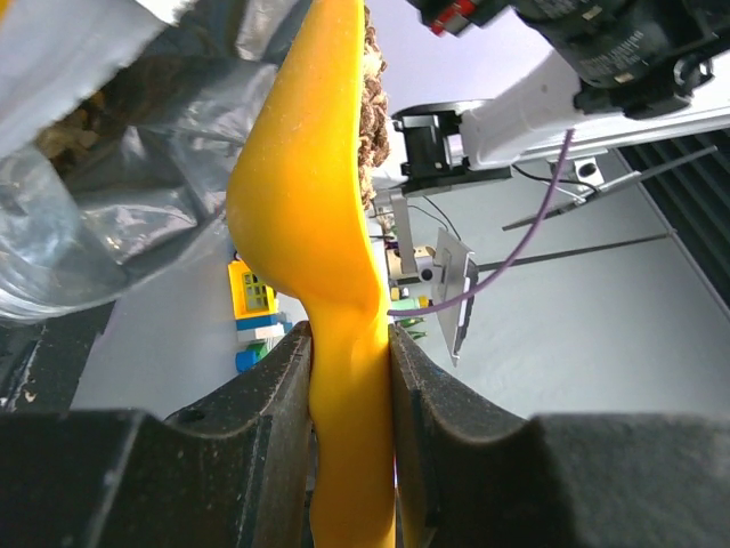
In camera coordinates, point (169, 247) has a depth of 245 millimeters.
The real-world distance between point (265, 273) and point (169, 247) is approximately 149 millimeters.
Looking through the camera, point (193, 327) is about 628 millimeters away.
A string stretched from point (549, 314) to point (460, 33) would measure 2962 millimeters.
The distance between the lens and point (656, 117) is 277 millimeters.
